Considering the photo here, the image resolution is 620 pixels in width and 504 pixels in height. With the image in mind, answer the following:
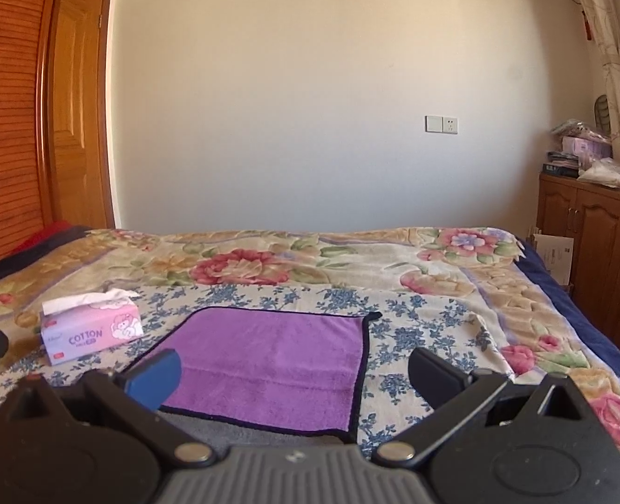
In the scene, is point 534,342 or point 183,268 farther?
point 183,268

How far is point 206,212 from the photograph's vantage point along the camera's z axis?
1.813 m

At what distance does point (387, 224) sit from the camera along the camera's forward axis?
1.685 m

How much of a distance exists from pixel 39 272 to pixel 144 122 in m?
1.341

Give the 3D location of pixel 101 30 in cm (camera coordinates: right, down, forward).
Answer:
(-122.5, -135.9, 146.8)

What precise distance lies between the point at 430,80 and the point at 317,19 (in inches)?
24.74

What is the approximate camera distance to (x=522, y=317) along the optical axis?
20.06 inches

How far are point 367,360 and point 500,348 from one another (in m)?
0.213

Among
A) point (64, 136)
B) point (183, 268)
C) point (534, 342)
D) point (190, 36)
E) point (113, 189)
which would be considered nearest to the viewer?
point (534, 342)

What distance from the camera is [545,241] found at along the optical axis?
1.301m

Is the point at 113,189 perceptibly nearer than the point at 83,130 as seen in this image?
No

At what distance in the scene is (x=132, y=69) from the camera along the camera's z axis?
5.330 feet

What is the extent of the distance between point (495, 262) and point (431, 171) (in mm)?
908

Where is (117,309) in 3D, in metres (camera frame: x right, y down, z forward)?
(-0.261, 0.076, 0.413)

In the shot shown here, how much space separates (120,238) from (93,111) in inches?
46.00

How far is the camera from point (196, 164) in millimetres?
1748

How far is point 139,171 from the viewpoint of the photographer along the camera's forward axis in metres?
1.801

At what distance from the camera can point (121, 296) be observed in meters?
0.419

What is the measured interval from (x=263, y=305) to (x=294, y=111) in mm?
1297

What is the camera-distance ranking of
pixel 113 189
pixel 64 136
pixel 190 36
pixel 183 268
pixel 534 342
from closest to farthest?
pixel 534 342, pixel 183 268, pixel 64 136, pixel 190 36, pixel 113 189

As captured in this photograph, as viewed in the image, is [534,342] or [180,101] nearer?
[534,342]

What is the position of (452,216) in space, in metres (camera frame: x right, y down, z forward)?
(0.711, -0.182, 1.618)

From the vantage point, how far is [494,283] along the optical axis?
0.665m
